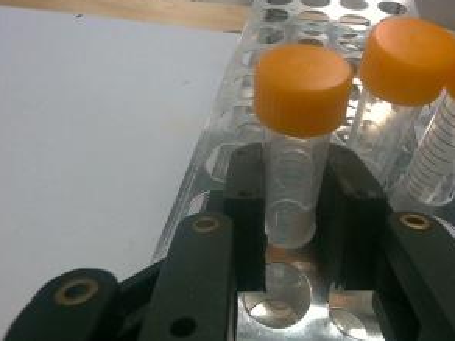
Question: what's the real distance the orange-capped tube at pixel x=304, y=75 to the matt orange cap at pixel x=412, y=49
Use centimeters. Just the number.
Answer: 3.0

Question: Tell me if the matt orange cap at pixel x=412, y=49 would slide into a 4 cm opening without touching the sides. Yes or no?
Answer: Yes.

